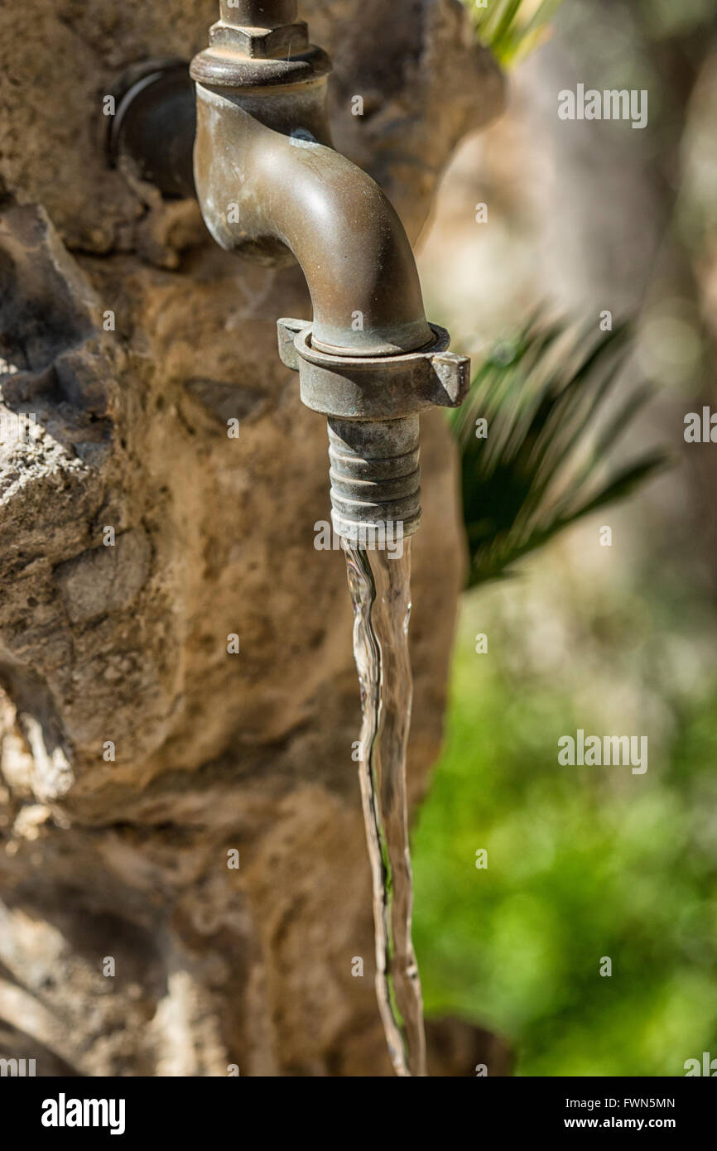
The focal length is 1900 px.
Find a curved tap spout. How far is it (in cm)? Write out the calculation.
Position in the image: (310, 223)
Edge pixels: (199, 85), (421, 345)
Size in pixels = √((421 − 199)² + (345 − 85)²) = 342 px
True size ≈ 8.4 cm
Depth = focal length × true size / size in pixels = 1900 × 8.4 / 342 = 46.7 cm
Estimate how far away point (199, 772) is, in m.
0.592
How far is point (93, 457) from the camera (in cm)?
50.2
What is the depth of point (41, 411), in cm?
50.0
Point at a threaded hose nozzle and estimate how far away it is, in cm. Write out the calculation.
Position in the image: (374, 479)
Edge pixels: (374, 421), (375, 546)
Size in pixels = √((375 − 374)² + (546 − 421)²) = 125 px
True size ≈ 3.1 cm
Depth = focal length × true size / size in pixels = 1900 × 3.1 / 125 = 47.1 cm
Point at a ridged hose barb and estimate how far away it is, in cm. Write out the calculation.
Position in the image: (373, 427)
Edge pixels: (366, 356), (384, 546)
Size in pixels = √((384 − 366)² + (546 − 356)²) = 191 px
True size ≈ 4.7 cm
Depth = focal length × true size / size in pixels = 1900 × 4.7 / 191 = 46.8 cm
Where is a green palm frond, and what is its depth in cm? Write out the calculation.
Position in the image: (543, 441)
Edge pixels: (472, 586), (587, 335)
Size in pixels = √((587 − 472)² + (586 − 335)²) = 276 px
True size ≈ 10.3 cm
Depth = focal length × true size / size in pixels = 1900 × 10.3 / 276 = 70.9 cm
